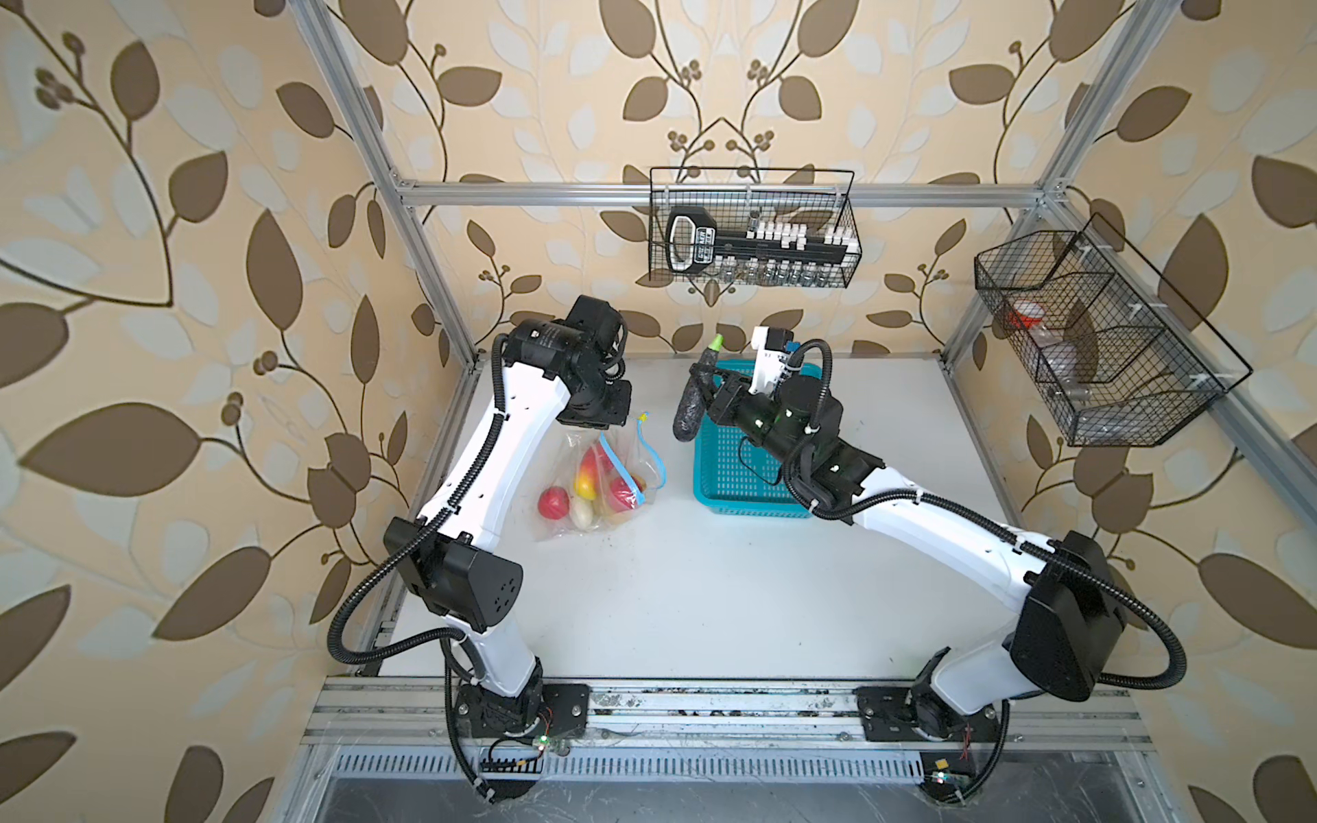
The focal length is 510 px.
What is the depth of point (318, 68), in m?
0.770
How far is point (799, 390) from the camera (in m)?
0.570
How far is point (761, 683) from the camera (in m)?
0.785
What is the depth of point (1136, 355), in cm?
71.8
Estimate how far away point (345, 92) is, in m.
0.797
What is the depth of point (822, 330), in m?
1.198
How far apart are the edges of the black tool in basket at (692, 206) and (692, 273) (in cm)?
11.6
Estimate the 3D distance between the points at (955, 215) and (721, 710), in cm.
97.8
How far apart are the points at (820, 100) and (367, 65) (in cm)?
72.4
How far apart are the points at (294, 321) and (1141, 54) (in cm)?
129.6
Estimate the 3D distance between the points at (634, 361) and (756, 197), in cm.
47.3
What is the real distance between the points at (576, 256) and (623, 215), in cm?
13.8
